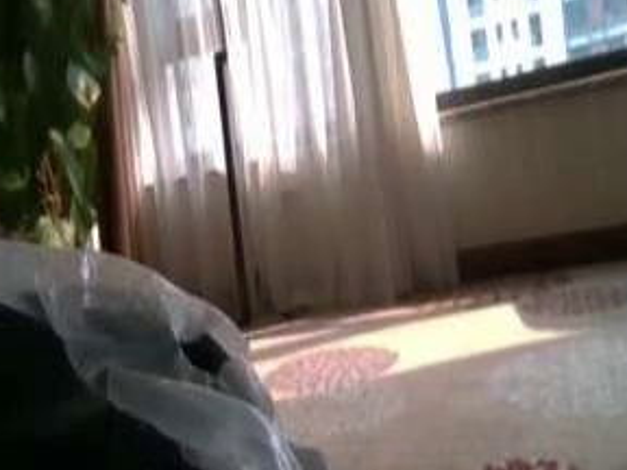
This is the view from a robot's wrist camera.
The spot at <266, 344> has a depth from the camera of 226 centimeters.
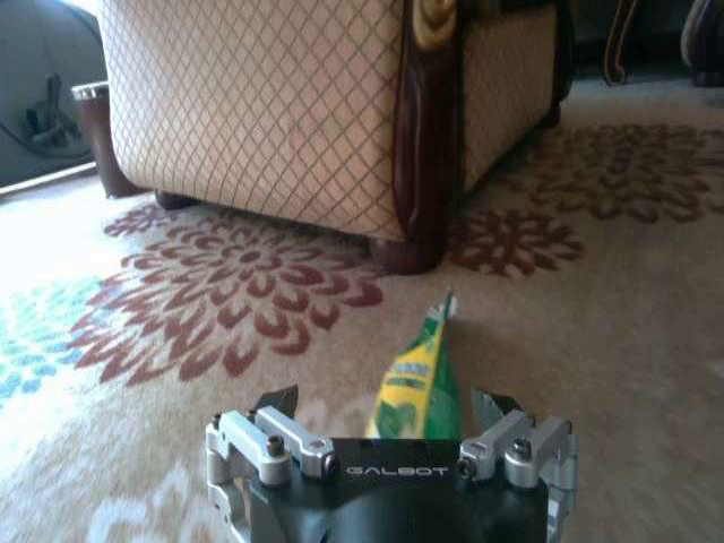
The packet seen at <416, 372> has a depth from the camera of 31 centimeters.
